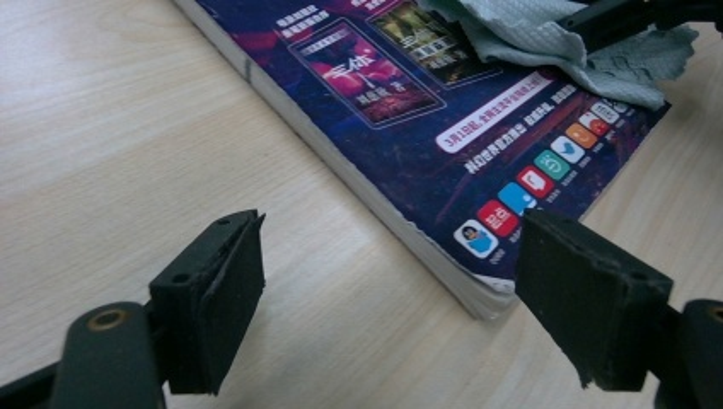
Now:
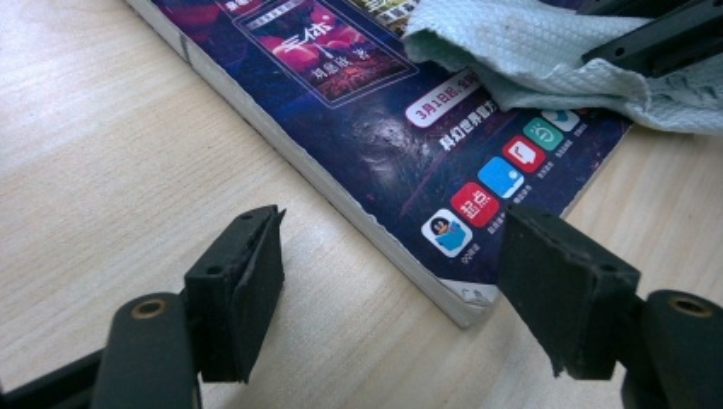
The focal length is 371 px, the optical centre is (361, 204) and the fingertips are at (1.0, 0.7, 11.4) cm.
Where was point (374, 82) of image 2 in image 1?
[409, 112]
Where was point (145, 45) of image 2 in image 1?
[207, 59]
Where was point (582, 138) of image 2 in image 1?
[585, 170]
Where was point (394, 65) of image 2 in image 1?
[425, 99]
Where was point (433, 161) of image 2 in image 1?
[461, 181]
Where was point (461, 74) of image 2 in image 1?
[479, 111]
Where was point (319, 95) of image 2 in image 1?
[364, 117]
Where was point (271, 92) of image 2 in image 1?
[324, 113]
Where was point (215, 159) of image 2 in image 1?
[271, 165]
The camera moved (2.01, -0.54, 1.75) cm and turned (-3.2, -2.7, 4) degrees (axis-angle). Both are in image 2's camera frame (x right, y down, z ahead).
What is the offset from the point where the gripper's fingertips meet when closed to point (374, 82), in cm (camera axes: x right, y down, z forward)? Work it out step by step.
In image 1: (409, 112)
Lens distortion: small
Without the rotation = (409, 112) rotated by (3.2, 2.7, -4) degrees = (420, 85)
Shift in x = 420 − 374 = 46 px
Pixels from centre = 420 − 361 = 59 px
Depth = (focal length × move right − pixels from centre × move ahead) ÷ shift = (371 × 2.01 − 59 × 1.75) ÷ 46 = (745.71 − 103.25) ÷ 46 = 642.46 ÷ 46 = 14.0 cm
Right of the camera = (x − centre x) × depth ÷ focal length = (374 − 361) × 14.0 ÷ 371 = 0.5 cm
Down from the camera = (y − centre y) × depth ÷ focal length = (82 − 204) × 14.0 ÷ 371 = -4.6 cm
From the fingertips = (right, down, depth) − fingertips = (0.5, -4.6, 14.0) − (1.0, 0.7, 11.4) = (-0.5, -5.3, 2.6) cm
Would the fingertips close on that exact spot? no
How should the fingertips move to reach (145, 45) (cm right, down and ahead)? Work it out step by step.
In image 1: (207, 59)
Lens distortion: small
Without the rotation = (207, 59) rotated by (3.2, 2.7, -4) degrees = (213, 48)
Shift in x = 213 − 145 = 68 px
Pixels from centre = 213 − 361 = -148 px
Depth = (focal length × move right − pixels from centre × move ahead) ÷ shift = (371 × 2.01 − (-148) × 1.75) ÷ 68 = (745.71 − (-259)) ÷ 68 = 1004.71 ÷ 68 = 14.8 cm
Right of the camera = (x − centre x) × depth ÷ focal length = (145 − 361) × 14.8 ÷ 371 = -8.6 cm
Down from the camera = (y − centre y) × depth ÷ focal length = (45 − 204) × 14.8 ÷ 371 = -6.3 cm
From the fingertips = (right, down, depth) − fingertips = (-8.6, -6.3, 14.8) − (1.0, 0.7, 11.4) = (-9.6, -7.0, 3.4) cm
Would the fingertips close on that exact spot? no
